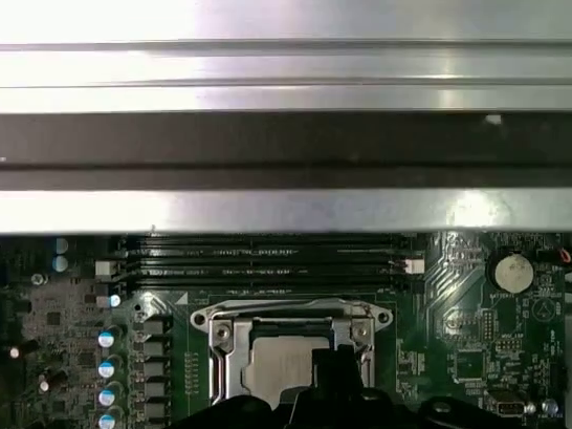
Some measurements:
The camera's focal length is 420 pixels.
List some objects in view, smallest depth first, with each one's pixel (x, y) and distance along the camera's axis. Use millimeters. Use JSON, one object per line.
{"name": "cylindrical capacitor", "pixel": [21, 350], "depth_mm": 201}
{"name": "cylindrical capacitor", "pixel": [60, 263], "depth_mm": 202}
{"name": "cylindrical capacitor", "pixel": [110, 337], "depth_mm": 202}
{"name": "cylindrical capacitor", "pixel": [62, 244], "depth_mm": 204}
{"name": "cylindrical capacitor", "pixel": [113, 363], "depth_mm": 204}
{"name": "cylindrical capacitor", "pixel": [113, 391], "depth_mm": 204}
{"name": "metal CPU socket", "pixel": [263, 349], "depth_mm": 205}
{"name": "cylindrical capacitor", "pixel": [48, 383], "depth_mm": 205}
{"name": "cylindrical capacitor", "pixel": [550, 407], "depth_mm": 213}

